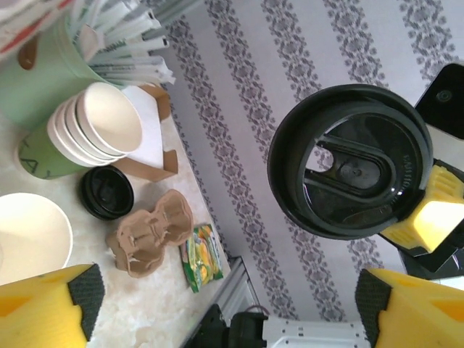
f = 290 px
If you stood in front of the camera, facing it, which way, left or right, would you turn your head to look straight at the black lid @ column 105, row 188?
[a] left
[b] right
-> b
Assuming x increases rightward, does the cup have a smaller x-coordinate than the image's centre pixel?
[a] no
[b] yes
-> b
